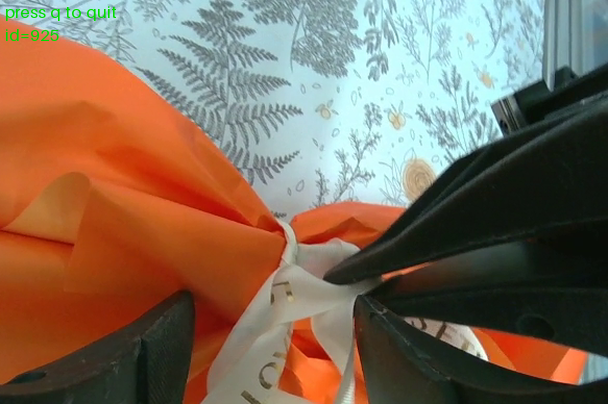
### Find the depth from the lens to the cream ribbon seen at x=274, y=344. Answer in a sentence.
It's about 14.6 cm away.

